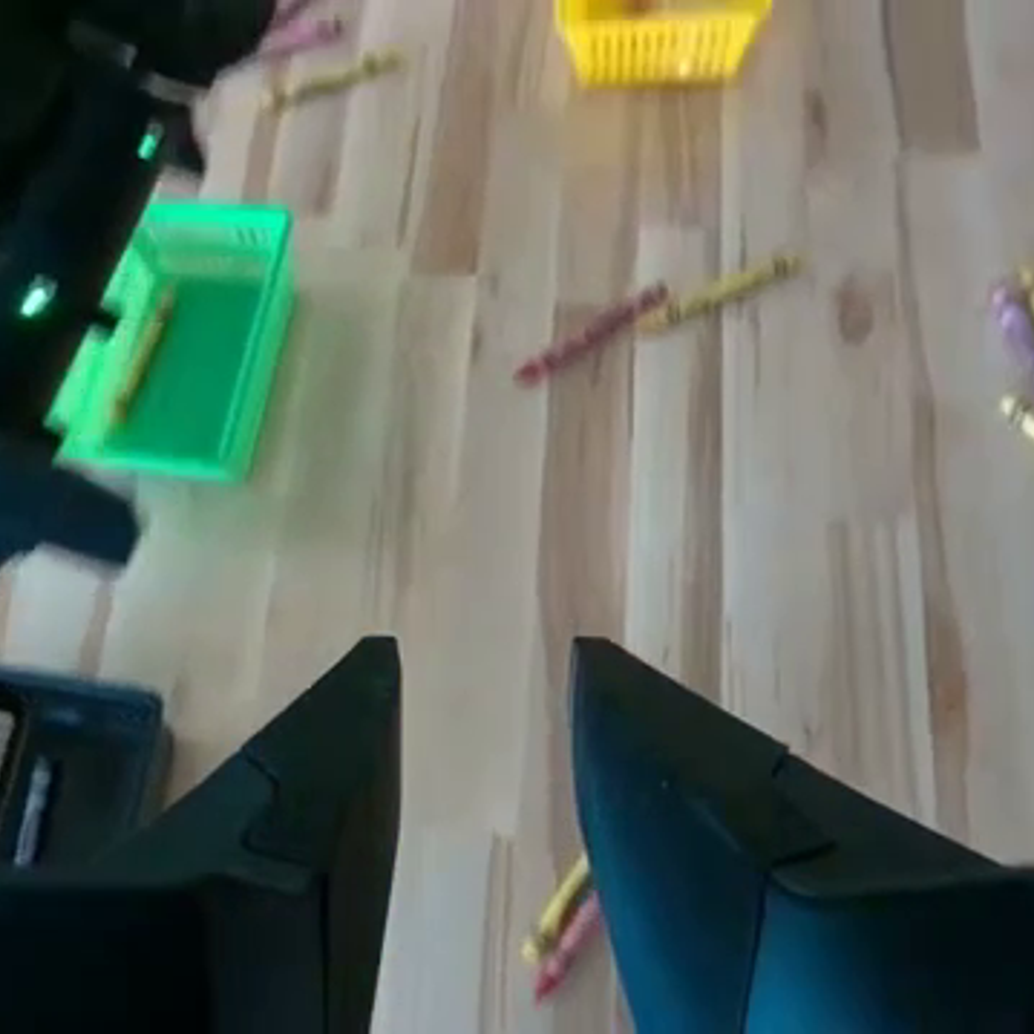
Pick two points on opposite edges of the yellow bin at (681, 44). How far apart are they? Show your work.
Real size: about 9.8 cm
Edges: (565, 41), (750, 41)
Apparent size = 750 - 565 = 185 px
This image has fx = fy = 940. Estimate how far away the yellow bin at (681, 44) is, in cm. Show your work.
Depth = focal length * real size / apparent size = 940 * 9.8 / 185 = 49.8 cm
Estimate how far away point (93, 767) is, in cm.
46.3
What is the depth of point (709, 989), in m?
0.07
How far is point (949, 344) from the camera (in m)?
0.46
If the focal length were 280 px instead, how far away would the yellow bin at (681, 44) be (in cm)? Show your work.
Depth = focal length * real size / apparent size = 280 * 9.8 / 185 = 14.8 cm
